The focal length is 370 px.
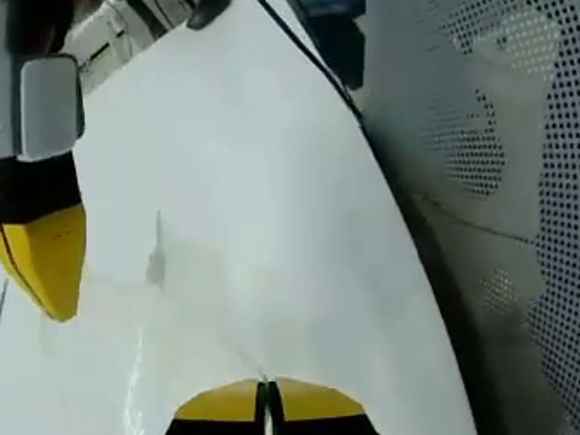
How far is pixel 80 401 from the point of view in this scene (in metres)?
0.275

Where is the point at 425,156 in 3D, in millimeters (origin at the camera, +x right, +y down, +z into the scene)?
(87, -38, 219)

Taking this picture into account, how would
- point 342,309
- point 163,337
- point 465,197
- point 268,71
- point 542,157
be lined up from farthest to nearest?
1. point 268,71
2. point 163,337
3. point 342,309
4. point 465,197
5. point 542,157

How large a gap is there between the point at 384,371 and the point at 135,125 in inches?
18.55

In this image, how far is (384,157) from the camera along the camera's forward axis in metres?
0.273

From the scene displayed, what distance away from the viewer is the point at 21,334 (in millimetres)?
382

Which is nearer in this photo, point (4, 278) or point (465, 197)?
point (465, 197)

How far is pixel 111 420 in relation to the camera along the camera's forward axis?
0.249 meters

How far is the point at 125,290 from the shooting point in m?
0.320

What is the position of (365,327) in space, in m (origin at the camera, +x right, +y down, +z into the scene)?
(0.045, 0.065, 0.207)

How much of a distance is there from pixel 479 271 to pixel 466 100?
0.094 metres

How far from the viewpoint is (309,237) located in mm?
258

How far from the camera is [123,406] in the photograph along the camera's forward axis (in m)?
0.252

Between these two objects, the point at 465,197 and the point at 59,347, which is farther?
the point at 59,347

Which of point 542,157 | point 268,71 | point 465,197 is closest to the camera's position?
point 542,157

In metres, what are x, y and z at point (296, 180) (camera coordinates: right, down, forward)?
(0.005, -0.030, 0.291)

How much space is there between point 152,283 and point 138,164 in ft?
0.610

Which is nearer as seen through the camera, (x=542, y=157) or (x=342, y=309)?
(x=542, y=157)

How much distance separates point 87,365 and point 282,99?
329mm

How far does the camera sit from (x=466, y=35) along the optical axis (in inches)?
5.85

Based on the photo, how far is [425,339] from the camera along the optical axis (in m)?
0.187

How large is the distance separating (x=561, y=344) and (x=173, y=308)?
270 millimetres

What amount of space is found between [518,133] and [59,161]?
18.7cm
